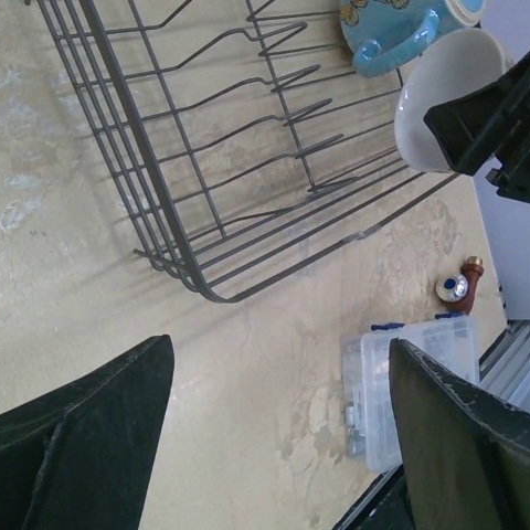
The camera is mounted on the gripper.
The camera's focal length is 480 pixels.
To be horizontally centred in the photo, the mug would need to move left.
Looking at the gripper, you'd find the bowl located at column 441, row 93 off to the right in this shot.
